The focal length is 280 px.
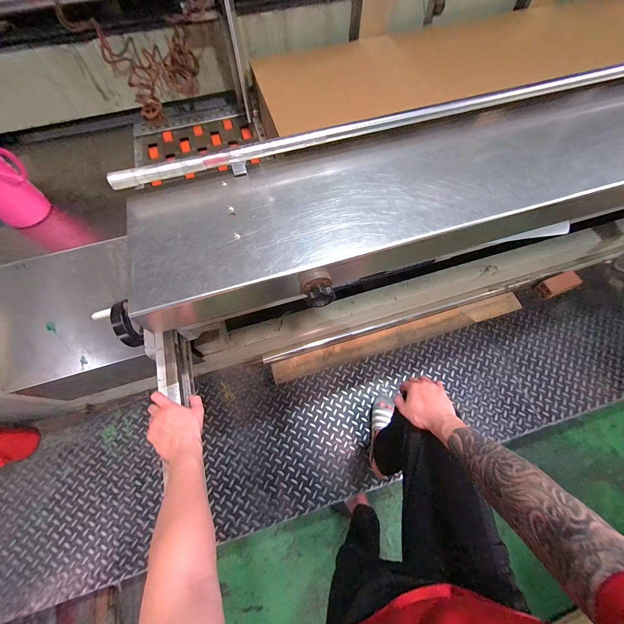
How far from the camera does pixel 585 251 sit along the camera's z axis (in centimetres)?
121.9

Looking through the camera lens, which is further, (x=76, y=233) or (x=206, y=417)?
(x=206, y=417)

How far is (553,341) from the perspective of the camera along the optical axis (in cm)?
123.8

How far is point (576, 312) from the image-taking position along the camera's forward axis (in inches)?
50.26

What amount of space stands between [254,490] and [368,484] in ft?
1.413

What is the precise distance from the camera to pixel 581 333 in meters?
1.249

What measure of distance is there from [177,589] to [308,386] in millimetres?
897

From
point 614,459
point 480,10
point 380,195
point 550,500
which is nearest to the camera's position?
point 550,500

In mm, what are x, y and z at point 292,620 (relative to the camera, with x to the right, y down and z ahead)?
(-82, 1290, 1152)

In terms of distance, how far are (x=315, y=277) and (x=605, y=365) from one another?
1.431 metres

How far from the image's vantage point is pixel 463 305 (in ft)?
4.206

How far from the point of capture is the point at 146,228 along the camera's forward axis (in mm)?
587

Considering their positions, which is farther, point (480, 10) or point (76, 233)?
point (480, 10)

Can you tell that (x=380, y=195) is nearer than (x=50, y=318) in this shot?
Yes

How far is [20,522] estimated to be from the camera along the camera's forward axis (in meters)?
1.044

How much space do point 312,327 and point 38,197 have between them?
2.914 feet

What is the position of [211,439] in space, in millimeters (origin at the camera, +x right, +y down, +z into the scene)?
(-406, 515, 1107)

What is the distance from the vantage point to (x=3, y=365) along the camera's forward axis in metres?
0.830

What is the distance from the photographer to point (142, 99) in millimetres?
854

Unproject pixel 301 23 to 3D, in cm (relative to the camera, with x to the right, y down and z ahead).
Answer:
(-3.2, -89.5, 85.6)

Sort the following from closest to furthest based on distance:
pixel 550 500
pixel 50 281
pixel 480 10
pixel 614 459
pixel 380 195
pixel 550 500 → pixel 380 195 → pixel 50 281 → pixel 480 10 → pixel 614 459

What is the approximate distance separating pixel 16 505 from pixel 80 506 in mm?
241

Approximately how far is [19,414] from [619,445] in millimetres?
2721
